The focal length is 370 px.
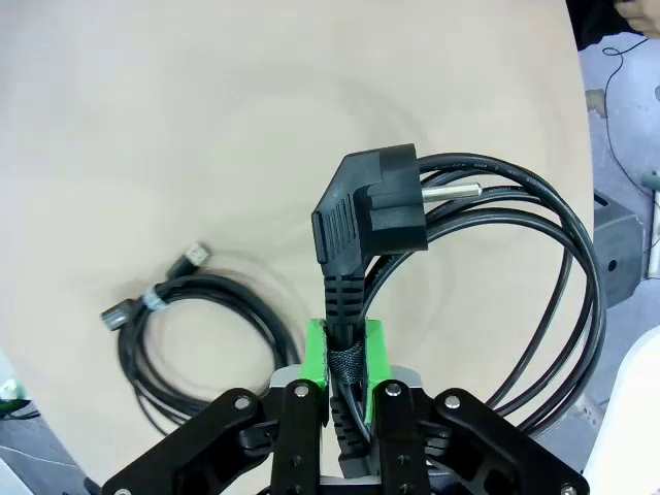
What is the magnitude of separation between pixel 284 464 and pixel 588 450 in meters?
2.31

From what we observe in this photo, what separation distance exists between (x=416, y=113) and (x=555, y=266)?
0.17m

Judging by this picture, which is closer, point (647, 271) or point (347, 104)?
point (347, 104)

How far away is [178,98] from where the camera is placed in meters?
0.22

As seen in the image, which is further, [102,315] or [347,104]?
[102,315]

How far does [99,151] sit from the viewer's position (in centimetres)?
22.6

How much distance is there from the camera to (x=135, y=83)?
0.21 meters

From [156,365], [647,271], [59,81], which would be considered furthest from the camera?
[647,271]

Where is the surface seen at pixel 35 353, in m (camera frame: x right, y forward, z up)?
(-0.300, 0.281, -0.098)

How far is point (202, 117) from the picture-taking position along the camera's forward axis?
0.22 meters

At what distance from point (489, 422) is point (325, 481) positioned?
0.155ft

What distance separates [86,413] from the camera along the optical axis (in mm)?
306

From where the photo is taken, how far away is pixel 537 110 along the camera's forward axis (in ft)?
0.75

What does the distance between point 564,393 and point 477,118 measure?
183mm

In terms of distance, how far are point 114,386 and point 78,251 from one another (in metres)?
0.13

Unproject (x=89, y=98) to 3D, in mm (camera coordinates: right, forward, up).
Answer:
(-176, 212, 114)

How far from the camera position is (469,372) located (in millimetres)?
301

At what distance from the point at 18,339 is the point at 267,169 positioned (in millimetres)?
316

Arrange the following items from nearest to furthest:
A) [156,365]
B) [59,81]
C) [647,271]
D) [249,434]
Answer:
1. [249,434]
2. [59,81]
3. [156,365]
4. [647,271]

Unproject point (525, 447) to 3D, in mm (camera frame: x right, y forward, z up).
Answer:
(50, 78, -49)

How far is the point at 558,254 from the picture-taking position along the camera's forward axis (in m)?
0.27

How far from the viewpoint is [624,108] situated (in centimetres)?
107.0

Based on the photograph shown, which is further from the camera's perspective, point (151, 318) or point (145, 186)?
point (151, 318)
